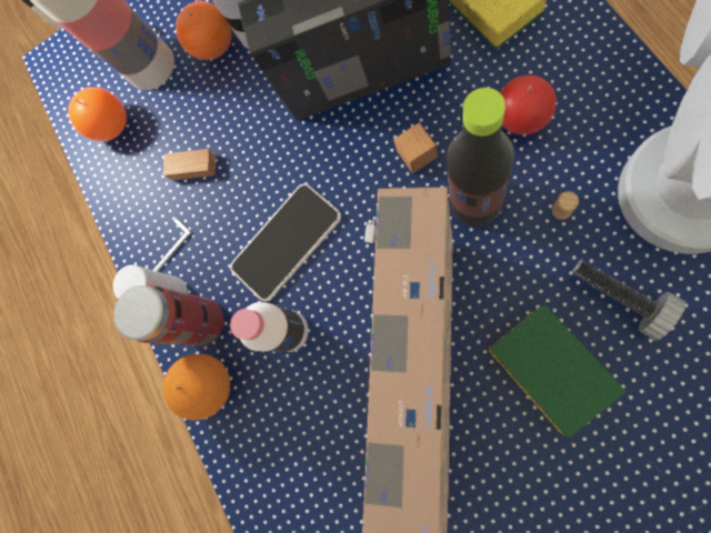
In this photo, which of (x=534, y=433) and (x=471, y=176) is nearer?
(x=471, y=176)

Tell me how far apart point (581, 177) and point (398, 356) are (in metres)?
0.341

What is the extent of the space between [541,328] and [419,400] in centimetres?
20.4

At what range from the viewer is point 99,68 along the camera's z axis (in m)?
0.743

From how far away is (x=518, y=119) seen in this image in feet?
1.799

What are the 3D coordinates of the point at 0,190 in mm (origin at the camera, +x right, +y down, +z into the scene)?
(-1196, -256, 1685)

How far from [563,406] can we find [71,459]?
1470 millimetres

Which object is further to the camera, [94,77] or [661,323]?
[94,77]

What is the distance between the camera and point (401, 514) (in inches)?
14.10

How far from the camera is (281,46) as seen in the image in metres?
0.514

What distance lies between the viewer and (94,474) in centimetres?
142.9

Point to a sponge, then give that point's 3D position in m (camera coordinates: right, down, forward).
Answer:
(557, 371), at (0.202, 0.105, 0.501)

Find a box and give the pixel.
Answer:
(410, 364)

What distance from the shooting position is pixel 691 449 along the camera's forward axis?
499 mm

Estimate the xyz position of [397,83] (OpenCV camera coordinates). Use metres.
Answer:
(0.053, -0.232, 0.635)

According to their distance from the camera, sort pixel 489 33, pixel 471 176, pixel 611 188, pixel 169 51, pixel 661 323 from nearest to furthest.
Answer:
pixel 471 176 < pixel 661 323 < pixel 611 188 < pixel 489 33 < pixel 169 51

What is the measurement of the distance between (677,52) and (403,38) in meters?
1.123

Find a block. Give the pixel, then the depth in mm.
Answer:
(189, 164), 658 mm

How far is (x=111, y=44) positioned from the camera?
620mm

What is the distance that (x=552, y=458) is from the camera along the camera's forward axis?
0.524m

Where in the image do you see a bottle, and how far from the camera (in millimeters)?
(270, 328), 507 millimeters
